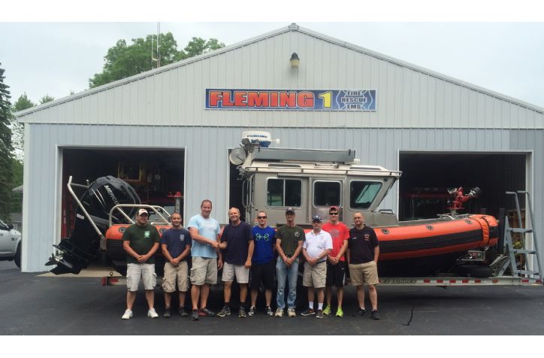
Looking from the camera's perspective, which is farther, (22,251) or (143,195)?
(143,195)

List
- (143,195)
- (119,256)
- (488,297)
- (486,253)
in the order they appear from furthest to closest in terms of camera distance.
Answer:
1. (143,195)
2. (486,253)
3. (488,297)
4. (119,256)

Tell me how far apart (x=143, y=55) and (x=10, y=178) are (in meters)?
14.3

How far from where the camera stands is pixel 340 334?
6.82m

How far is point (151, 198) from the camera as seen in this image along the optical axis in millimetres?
18609

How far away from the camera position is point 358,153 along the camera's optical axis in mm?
13805

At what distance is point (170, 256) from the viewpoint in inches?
308

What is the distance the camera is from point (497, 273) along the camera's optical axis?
948 centimetres

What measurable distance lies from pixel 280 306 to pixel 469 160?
13.2 meters

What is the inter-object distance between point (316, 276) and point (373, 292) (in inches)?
37.8

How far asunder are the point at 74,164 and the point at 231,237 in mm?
10041

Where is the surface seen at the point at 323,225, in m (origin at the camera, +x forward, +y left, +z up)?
(8.26, -0.85, -0.76)

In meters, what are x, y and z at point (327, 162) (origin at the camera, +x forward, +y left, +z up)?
(9.39, -1.05, 0.32)

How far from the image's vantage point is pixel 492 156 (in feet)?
56.4

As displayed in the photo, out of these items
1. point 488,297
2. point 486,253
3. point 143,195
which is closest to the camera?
point 488,297

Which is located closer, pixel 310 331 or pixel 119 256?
pixel 310 331

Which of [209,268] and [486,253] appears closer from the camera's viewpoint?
[209,268]

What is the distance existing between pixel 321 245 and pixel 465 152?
7843 mm

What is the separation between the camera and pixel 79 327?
7.17 meters

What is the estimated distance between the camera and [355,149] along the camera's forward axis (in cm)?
1373

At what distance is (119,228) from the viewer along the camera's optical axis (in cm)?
834

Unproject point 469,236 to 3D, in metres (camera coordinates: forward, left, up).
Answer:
(8.78, -3.47, -1.01)

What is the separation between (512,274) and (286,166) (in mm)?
4716
